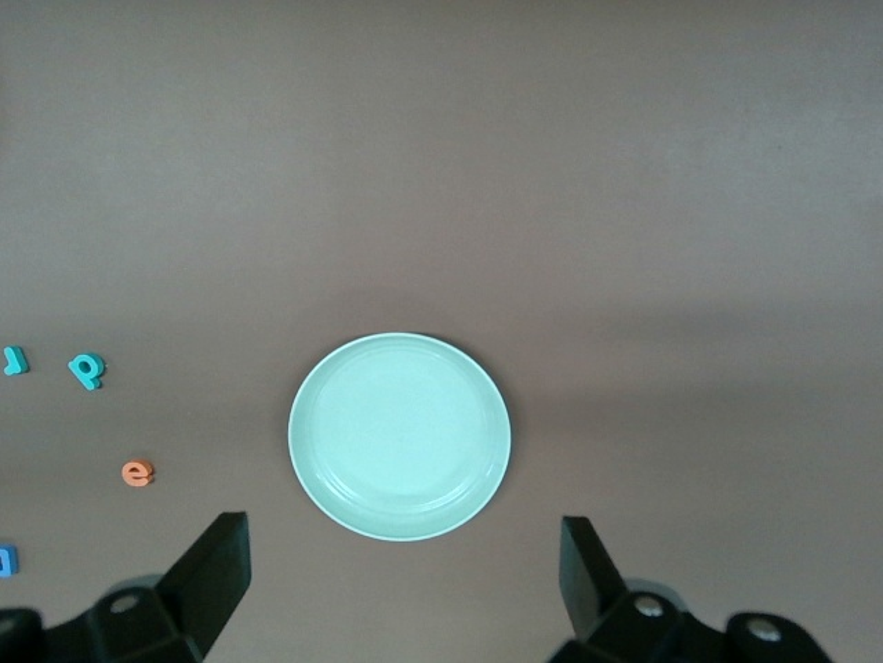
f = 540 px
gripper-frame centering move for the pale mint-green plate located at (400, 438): Left: 2.7 centimetres and down: 7.5 centimetres.
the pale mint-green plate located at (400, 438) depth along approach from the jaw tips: 32.6 centimetres.
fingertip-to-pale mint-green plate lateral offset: Left: 2.7 centimetres.
